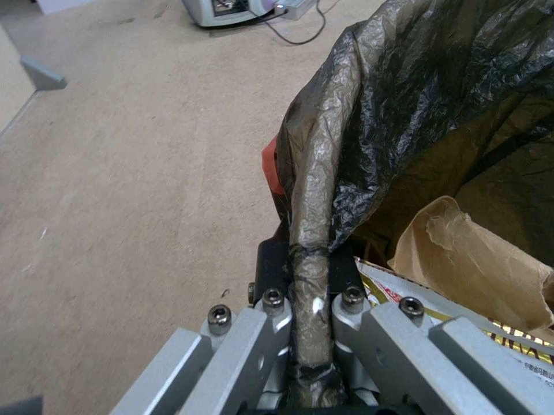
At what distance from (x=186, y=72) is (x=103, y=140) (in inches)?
14.96

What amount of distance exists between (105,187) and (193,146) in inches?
10.56

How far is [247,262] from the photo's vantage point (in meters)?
0.640

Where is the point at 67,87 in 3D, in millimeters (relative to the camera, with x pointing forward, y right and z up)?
(1196, -894, 387)

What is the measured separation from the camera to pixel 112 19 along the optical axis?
1583mm

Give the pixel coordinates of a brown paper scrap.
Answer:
[473,259]

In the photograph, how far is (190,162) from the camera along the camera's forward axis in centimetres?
84.6

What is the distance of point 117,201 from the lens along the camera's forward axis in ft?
2.584

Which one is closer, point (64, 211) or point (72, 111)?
point (64, 211)

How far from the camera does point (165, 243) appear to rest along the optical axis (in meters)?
0.689

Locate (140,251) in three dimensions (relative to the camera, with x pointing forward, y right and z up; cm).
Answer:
(68.3, -33.1, -7.9)

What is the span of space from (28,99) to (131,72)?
0.420m

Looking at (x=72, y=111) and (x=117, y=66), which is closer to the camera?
(x=72, y=111)

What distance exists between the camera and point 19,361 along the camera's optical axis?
56.9 cm

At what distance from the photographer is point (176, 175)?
821 millimetres

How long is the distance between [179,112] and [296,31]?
1.893 feet

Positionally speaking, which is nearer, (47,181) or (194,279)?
(194,279)

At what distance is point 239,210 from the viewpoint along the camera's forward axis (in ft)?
2.381
